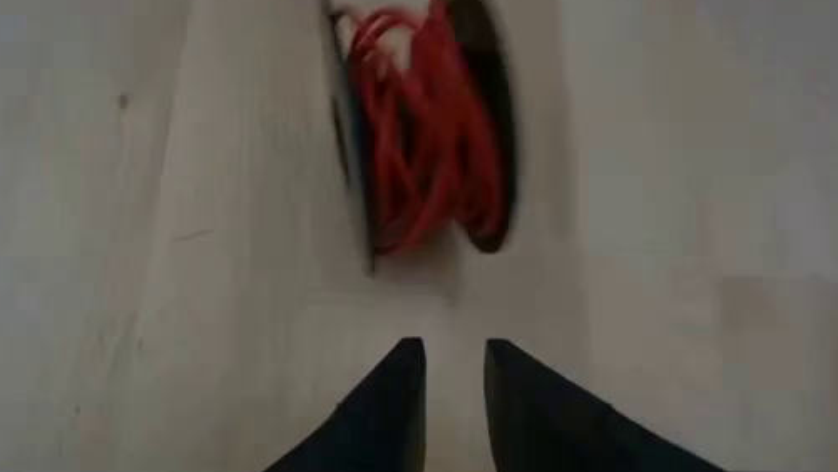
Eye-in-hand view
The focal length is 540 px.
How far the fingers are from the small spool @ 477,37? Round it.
I estimate 0.08 m.

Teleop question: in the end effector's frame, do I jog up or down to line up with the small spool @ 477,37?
You'd move up.

